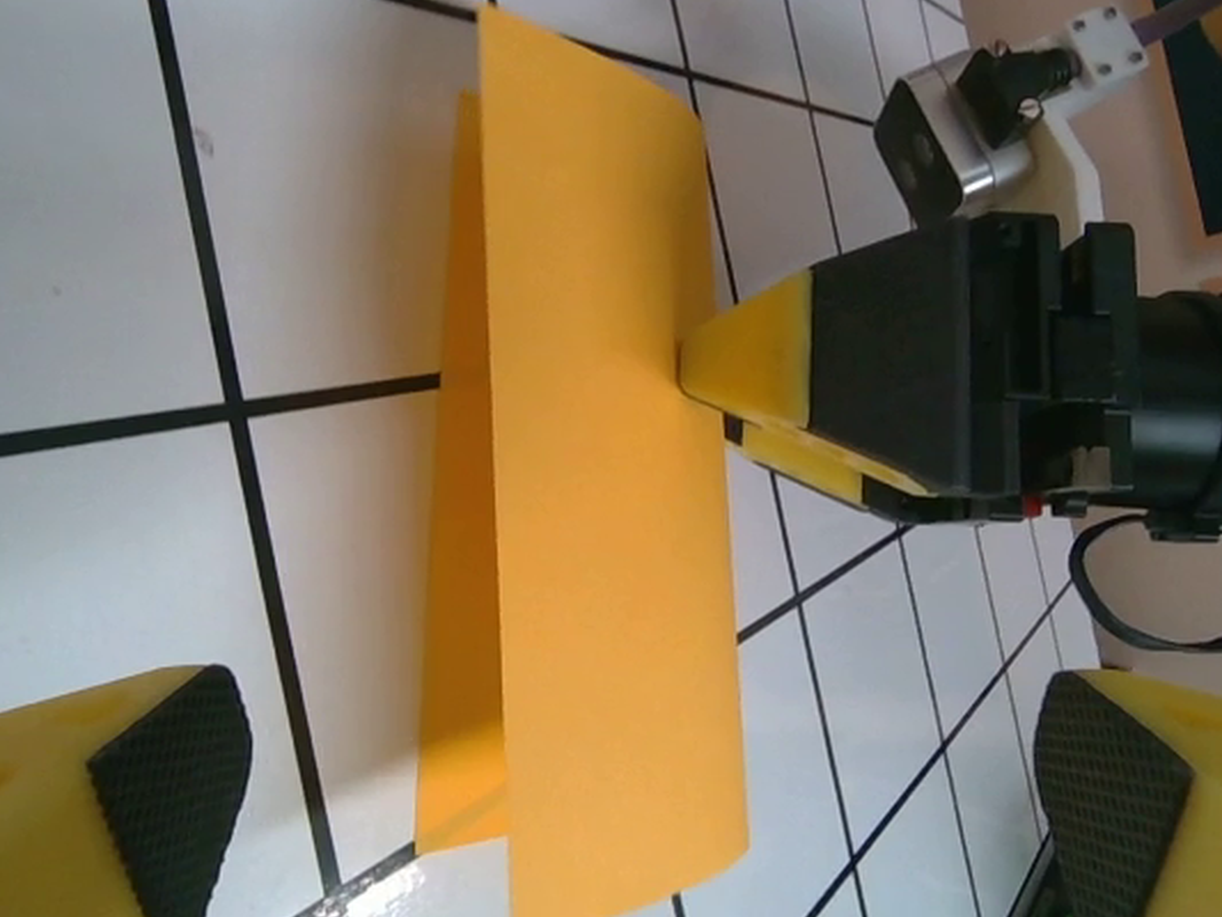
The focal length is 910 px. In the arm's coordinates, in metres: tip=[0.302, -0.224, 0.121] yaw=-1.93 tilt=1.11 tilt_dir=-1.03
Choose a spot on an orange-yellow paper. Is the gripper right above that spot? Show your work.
Orange-yellow paper: pixel (578, 734)
Spot straight below the gripper: (152, 694)
Offset right in the image: about 0.066 m
Offset up in the image: about -0.007 m
Image right, in the arm's axes = (cos(yaw), sin(yaw)) = (cos(-1.93), sin(-1.93)) = (-0.352, -0.936)
Image up, in the arm's axes = (-sin(yaw), cos(yaw)) = (0.936, -0.352)
Move = offset right * image right + offset up * image up = 0.066 * (-0.352, -0.936) + (-0.007) * (0.936, -0.352) = (-0.030, -0.059) m
Target = tip + move = (0.302, -0.224) + (-0.030, -0.059) = (0.272, -0.283) m
Distance to move = sqrt((-0.030)^2 + (-0.059)^2) = 0.066 m
Lined up (within 0.02 m)? 0.066 >= 0.02, so no
